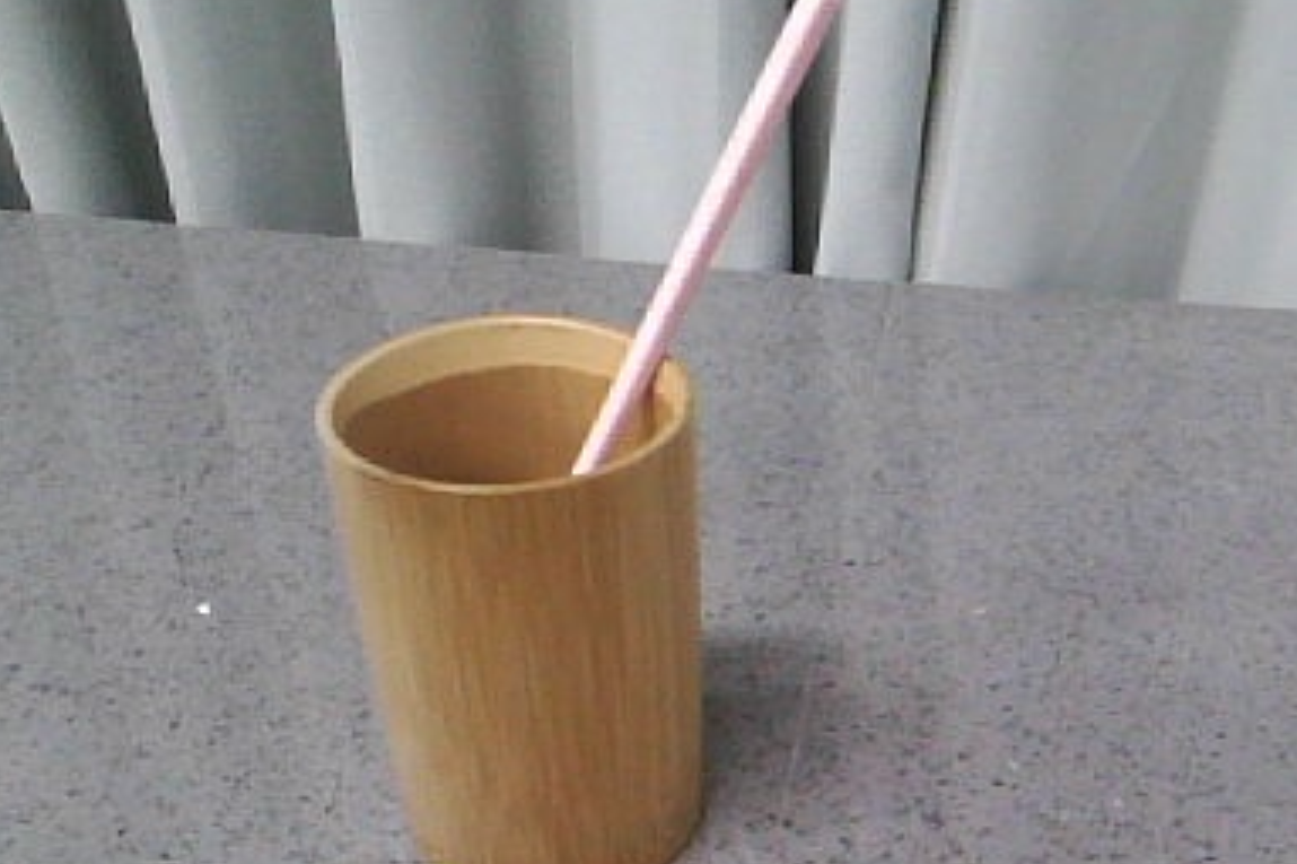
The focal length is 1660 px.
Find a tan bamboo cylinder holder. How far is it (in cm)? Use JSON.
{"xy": [523, 618], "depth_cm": 36.6}
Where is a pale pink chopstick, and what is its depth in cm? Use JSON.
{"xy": [709, 221], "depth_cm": 38.4}
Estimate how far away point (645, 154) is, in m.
0.716
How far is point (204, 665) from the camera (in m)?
0.498
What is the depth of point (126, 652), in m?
0.500
